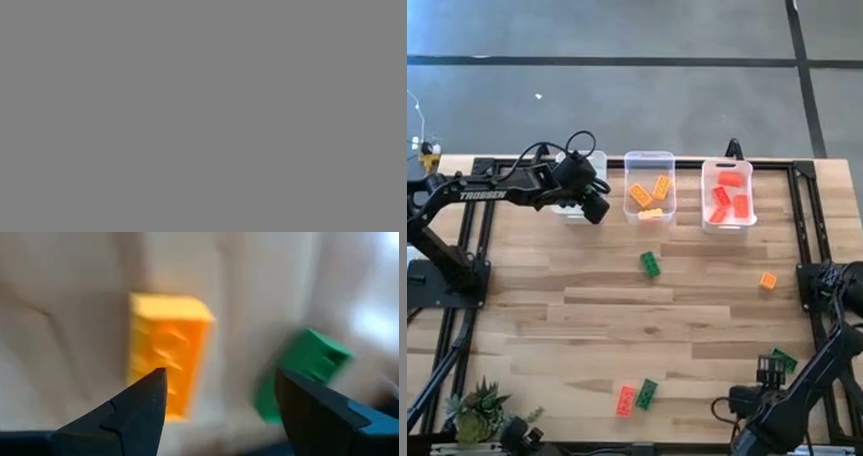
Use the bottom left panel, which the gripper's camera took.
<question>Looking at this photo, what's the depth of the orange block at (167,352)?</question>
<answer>About 4.7 inches</answer>
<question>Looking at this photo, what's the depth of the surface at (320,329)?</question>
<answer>About 6.9 inches</answer>
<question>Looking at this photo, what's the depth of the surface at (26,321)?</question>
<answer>About 4.5 inches</answer>
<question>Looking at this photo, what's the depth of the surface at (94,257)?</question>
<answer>About 4.2 inches</answer>
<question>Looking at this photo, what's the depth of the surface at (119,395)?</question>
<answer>About 3.1 inches</answer>
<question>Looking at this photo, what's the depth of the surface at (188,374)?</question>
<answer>About 5.2 inches</answer>
